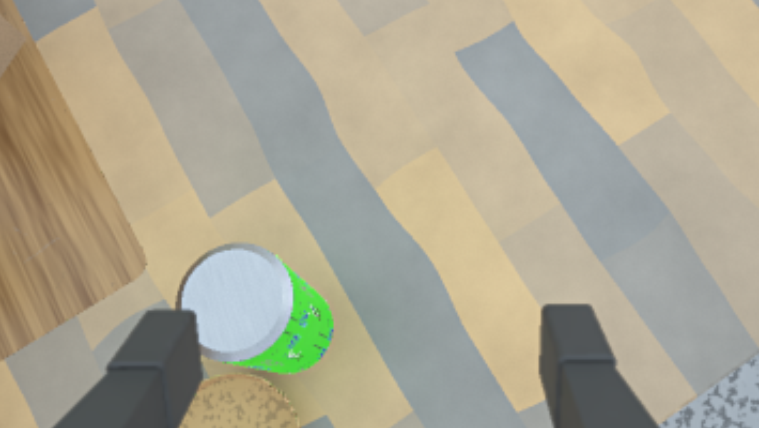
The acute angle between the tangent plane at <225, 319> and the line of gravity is 90°.
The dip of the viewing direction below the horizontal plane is 75°.
